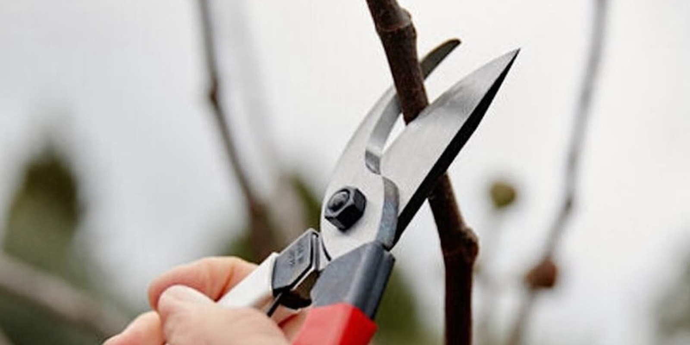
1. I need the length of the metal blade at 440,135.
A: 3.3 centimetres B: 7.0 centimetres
B: 7.0 centimetres
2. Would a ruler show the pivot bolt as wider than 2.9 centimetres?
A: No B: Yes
A: No
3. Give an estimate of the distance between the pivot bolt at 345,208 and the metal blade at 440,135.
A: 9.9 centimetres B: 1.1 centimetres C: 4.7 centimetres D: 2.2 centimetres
C: 4.7 centimetres
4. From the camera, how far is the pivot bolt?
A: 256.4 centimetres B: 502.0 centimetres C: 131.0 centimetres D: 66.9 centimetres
D: 66.9 centimetres
